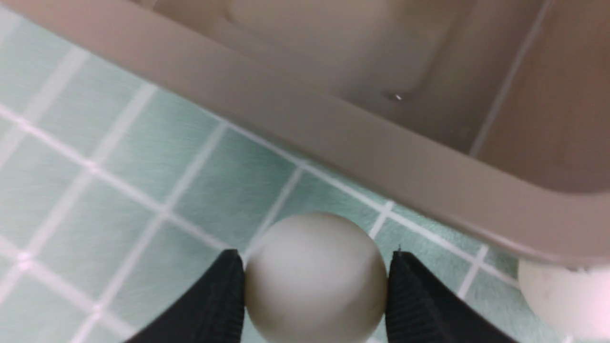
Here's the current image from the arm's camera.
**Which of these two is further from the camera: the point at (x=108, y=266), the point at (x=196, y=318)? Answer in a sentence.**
Checking the point at (x=108, y=266) against the point at (x=196, y=318), the farther from the camera turns out to be the point at (x=108, y=266).

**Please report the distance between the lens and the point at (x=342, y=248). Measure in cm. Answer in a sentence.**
The photo places the point at (x=342, y=248) at a depth of 10.9 cm.

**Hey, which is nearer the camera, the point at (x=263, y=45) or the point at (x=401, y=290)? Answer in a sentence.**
The point at (x=263, y=45) and the point at (x=401, y=290) differ in depth, and the closer of them is the point at (x=401, y=290).

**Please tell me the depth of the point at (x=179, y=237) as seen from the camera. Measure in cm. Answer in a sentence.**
The z-distance from the camera to the point at (x=179, y=237) is 16.7 cm.

